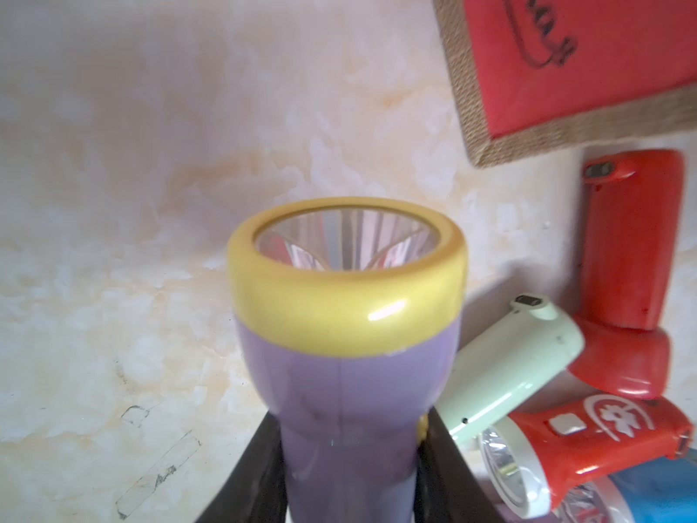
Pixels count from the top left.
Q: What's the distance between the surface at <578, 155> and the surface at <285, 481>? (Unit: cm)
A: 20.5 cm or so.
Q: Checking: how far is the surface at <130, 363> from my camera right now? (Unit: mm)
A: It's roughly 159 mm from the lens.
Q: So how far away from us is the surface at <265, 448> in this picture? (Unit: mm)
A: That's 74 mm.
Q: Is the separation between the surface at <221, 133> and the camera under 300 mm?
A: Yes
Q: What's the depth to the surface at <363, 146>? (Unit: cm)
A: Looks like 15.0 cm.
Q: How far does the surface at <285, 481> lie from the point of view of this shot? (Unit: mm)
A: It's 78 mm away.
